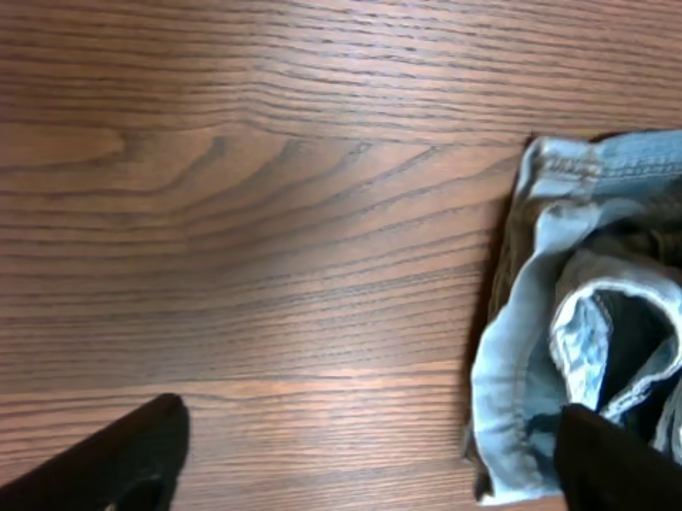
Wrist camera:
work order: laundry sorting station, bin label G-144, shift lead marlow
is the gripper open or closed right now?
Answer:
it's wide open
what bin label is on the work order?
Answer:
the bin label is G-144.
Give the depth of the spot at pixel column 87, row 281 relative to the camera. Report lengths in metres.
Answer:
0.211
Looking at this photo, what's the depth of the spot at pixel column 127, row 196 (metres)?
Answer:
0.200
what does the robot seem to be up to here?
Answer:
it looks like it's about to pick up or straighten out a crumpled piece of denim on a wooden table.
Tell me if the spot at pixel column 502, row 330 is nearer to the camera than 0.38 meters. (yes/no)
Answer:
Yes.
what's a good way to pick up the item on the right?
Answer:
pinch a raised fold and lift gently
